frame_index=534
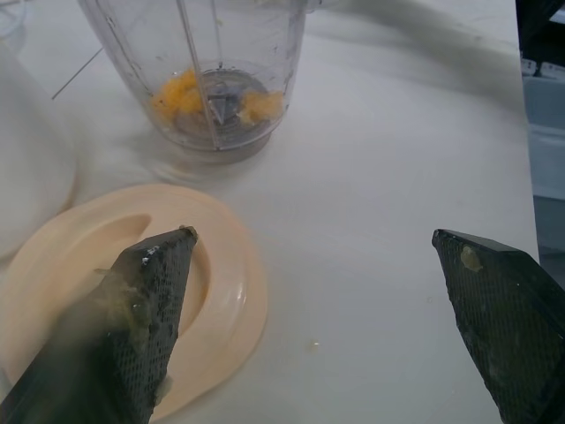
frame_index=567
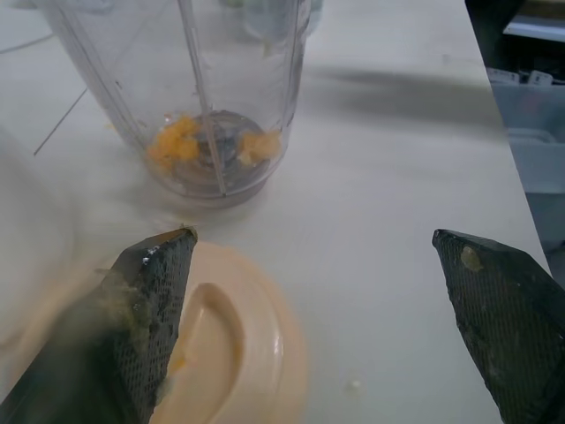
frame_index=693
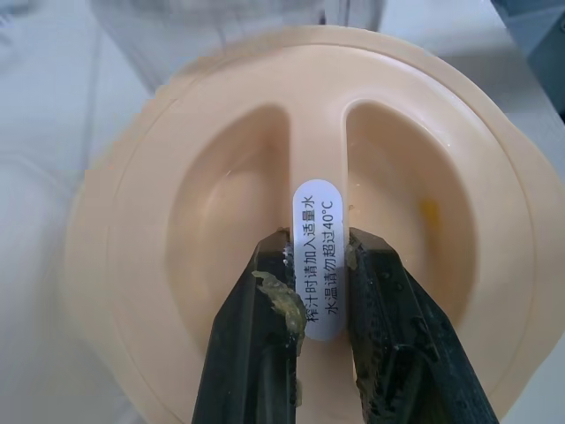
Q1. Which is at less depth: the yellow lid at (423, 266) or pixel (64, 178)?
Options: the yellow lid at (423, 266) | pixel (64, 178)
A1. the yellow lid at (423, 266)

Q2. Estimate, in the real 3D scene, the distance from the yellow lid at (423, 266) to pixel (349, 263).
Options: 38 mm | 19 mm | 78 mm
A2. 38 mm

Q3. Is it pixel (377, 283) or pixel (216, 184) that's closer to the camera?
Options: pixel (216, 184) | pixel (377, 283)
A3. pixel (377, 283)

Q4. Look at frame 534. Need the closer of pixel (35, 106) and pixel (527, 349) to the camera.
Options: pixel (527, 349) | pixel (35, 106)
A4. pixel (527, 349)

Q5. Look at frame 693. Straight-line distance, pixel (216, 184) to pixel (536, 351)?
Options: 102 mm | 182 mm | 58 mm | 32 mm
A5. 102 mm

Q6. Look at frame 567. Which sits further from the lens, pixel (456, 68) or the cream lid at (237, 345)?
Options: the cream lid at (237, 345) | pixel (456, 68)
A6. pixel (456, 68)

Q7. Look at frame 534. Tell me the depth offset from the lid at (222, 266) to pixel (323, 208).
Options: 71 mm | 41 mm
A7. 41 mm

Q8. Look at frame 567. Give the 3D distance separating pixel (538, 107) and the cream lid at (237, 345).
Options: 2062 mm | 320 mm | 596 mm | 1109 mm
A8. 1109 mm

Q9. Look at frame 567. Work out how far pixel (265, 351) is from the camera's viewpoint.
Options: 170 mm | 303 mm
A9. 170 mm

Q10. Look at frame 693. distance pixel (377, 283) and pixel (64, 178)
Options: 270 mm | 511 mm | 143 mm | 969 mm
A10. 270 mm

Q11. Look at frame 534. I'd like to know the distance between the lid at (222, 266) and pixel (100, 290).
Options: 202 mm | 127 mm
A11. 127 mm

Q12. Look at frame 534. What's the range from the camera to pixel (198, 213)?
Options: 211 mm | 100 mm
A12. 211 mm

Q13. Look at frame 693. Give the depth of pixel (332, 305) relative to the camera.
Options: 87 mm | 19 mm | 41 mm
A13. 87 mm

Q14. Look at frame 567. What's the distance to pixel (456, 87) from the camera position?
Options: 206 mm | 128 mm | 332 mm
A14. 332 mm

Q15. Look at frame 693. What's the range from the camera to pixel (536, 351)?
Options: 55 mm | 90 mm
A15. 90 mm

